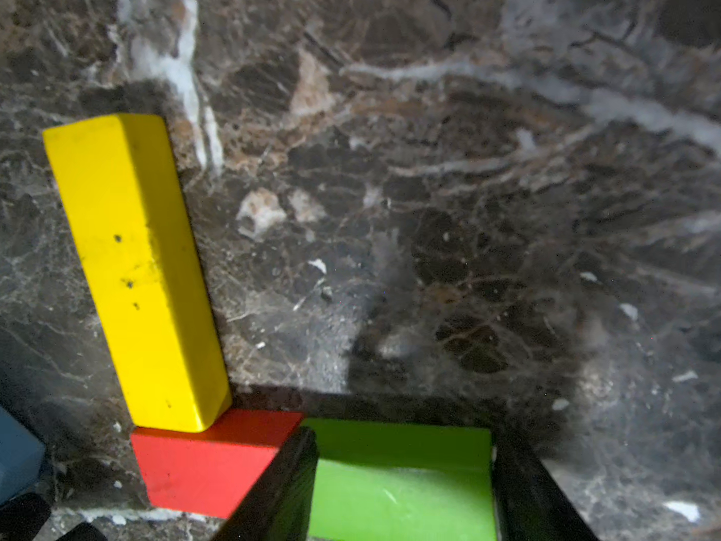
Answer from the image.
width of the yellow bar @ x=109, y=155:
33 mm
real distance the green block @ x=401, y=479 to the yellow bar @ x=109, y=155:
112 mm
camera-to-green block @ x=401, y=479 distance:
92 mm
